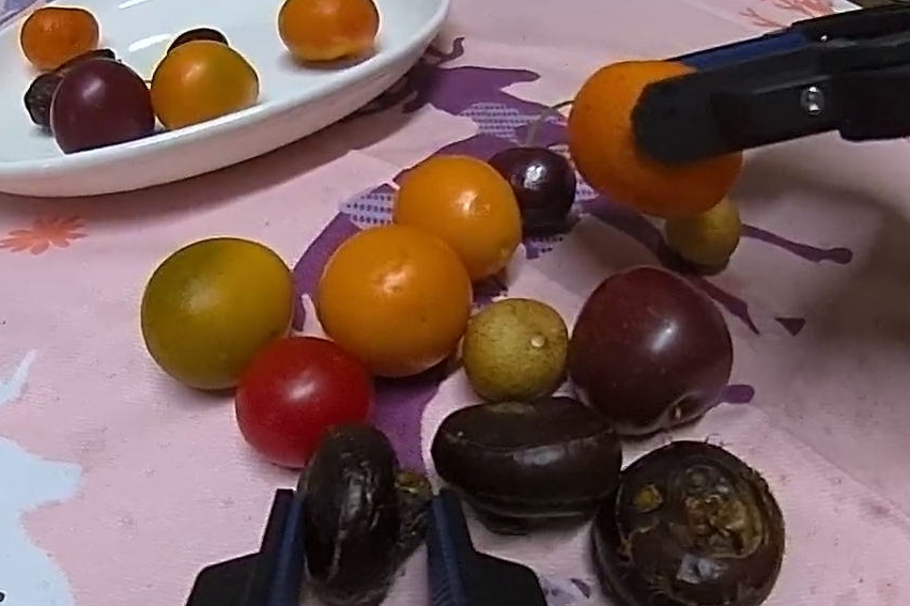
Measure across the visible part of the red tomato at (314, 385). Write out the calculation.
True span ≈ 3.0 cm
Edges: (243, 435), (355, 358)
Apparent span = √((355 − 243)² + (435 − 358)²) = 136 px
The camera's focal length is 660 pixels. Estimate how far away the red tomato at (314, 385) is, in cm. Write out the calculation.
Distance from the camera = focal length × true span ÷ apparent span = 660 × 3.0 ÷ 136 = 14.6 cm
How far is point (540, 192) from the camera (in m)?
0.188
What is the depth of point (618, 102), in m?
0.135
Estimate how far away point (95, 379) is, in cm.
17.5
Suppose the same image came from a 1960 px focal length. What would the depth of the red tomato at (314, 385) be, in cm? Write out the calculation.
Distance from the camera = focal length × true span ÷ apparent span = 1960 × 3.0 ÷ 136 = 43.2 cm
